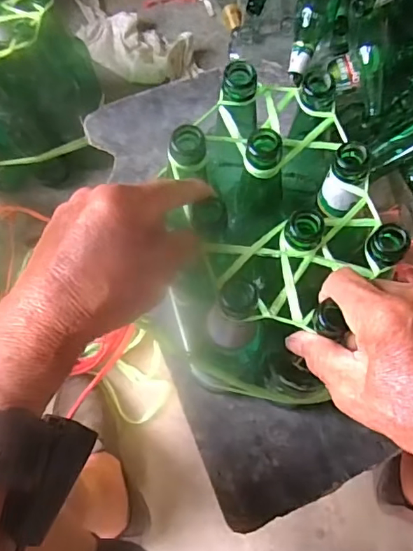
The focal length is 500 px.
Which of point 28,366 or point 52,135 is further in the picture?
point 52,135

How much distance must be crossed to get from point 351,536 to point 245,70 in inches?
25.74

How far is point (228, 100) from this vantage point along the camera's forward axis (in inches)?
15.84

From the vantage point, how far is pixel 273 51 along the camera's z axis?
918mm

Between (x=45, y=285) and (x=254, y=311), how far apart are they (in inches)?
5.44

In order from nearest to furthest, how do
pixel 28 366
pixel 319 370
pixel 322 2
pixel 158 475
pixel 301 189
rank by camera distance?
pixel 28 366
pixel 319 370
pixel 301 189
pixel 158 475
pixel 322 2

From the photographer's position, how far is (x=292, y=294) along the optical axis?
34.8cm

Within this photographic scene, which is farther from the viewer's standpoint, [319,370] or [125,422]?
[125,422]

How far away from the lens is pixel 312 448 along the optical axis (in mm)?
547

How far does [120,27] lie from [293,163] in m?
0.674

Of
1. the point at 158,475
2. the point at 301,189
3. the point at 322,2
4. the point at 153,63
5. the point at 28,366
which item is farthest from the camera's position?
the point at 153,63

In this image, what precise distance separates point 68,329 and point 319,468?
15.00 inches

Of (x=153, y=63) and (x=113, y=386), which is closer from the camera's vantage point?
(x=113, y=386)

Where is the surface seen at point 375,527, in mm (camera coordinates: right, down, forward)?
(249, 373, 717)

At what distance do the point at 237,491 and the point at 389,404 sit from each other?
0.318 metres

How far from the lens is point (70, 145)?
0.832 m

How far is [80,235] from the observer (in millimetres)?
287

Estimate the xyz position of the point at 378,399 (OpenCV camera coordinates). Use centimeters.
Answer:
(9.8, 7.0, 27.9)

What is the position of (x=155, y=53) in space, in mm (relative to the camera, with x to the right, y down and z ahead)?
(-94, -411, 954)

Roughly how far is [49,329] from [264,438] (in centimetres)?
35.6

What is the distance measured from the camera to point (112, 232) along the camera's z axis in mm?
287

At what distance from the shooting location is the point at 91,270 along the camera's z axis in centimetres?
28.2

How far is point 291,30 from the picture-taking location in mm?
871
